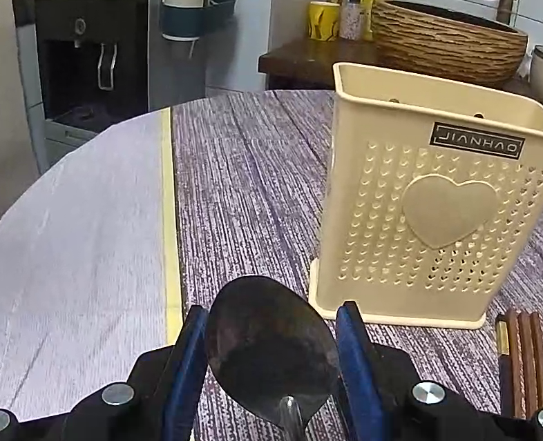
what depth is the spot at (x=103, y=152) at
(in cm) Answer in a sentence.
Relative to the camera, the spot at (x=103, y=152) sits at a depth of 44.4 cm.

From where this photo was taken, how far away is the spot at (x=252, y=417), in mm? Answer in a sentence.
The range from the camera to the spot at (x=252, y=417) is 216 mm.

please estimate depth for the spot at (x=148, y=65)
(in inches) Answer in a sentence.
Looking through the camera, the spot at (x=148, y=65) is about 30.9 in away.

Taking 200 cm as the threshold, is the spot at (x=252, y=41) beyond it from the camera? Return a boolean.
False

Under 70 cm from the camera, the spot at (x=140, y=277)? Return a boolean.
True

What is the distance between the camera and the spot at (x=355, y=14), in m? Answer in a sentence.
Along the camera's viewing axis, the spot at (x=355, y=14) is 1.037 m out.

